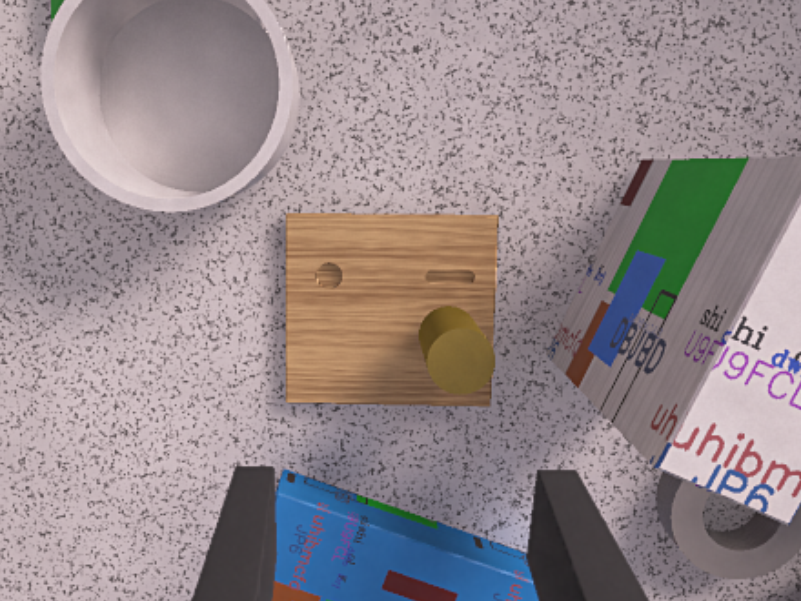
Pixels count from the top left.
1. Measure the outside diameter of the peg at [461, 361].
24 millimetres
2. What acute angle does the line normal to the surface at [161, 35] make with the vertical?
0 degrees
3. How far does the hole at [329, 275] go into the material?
4 millimetres
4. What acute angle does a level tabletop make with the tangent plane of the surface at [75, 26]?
88 degrees
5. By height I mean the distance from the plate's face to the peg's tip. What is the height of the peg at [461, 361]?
49 millimetres
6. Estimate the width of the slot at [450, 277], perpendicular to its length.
6 millimetres
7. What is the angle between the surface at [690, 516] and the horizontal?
0 degrees
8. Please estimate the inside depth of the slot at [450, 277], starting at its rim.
3 millimetres
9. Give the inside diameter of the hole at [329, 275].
11 millimetres
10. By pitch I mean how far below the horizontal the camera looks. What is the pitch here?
81 degrees
